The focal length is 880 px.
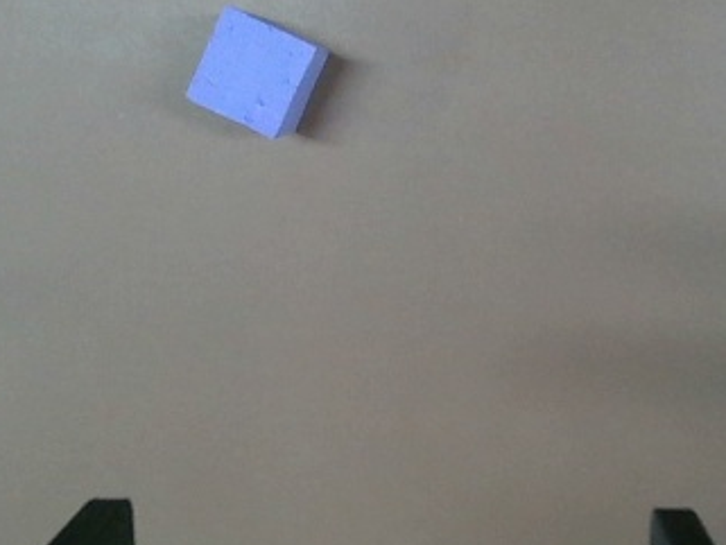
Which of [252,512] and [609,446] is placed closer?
[609,446]

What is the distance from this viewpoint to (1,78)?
603 millimetres

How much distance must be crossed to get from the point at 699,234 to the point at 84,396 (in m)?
0.440

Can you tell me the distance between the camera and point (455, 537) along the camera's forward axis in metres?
0.630

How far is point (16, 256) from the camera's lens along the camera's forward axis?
628 mm

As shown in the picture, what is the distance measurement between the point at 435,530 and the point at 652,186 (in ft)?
0.935

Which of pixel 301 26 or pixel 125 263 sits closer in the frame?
pixel 301 26

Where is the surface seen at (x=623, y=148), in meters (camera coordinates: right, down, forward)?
(0.171, -0.082, 0.559)

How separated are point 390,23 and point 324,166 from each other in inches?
4.06

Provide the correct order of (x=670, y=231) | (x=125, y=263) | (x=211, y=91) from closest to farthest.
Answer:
(x=211, y=91)
(x=670, y=231)
(x=125, y=263)

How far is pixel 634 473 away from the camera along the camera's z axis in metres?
0.604

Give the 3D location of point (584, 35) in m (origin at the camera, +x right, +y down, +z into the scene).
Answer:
(0.143, -0.153, 0.547)

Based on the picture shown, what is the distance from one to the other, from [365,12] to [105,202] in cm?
21.8

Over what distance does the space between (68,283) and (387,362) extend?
227mm

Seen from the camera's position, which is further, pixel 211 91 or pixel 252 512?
pixel 252 512

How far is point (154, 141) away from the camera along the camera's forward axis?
59.8 centimetres

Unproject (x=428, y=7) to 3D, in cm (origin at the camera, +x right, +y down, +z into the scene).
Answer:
(4.3, -17.1, 55.7)

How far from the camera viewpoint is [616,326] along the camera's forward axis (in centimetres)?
58.4

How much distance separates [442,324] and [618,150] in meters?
0.166

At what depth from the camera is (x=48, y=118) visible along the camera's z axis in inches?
23.80

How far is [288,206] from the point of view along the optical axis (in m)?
0.596

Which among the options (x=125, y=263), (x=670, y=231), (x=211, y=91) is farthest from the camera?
(x=125, y=263)

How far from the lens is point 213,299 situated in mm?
616
